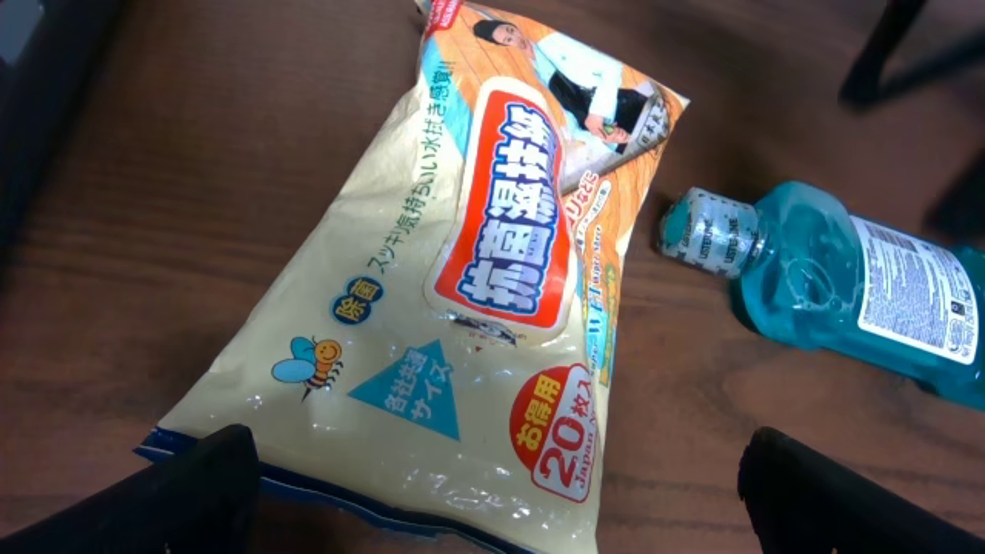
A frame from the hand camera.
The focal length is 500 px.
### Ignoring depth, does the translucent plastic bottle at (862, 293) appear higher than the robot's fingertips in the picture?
Yes.

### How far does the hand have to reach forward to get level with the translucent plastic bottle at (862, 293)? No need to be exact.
11 centimetres.

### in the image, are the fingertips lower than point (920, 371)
Yes.

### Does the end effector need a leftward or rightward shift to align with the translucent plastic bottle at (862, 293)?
Right.

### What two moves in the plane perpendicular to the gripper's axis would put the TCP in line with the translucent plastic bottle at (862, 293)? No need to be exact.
Right by 15 centimetres, down by 2 centimetres.

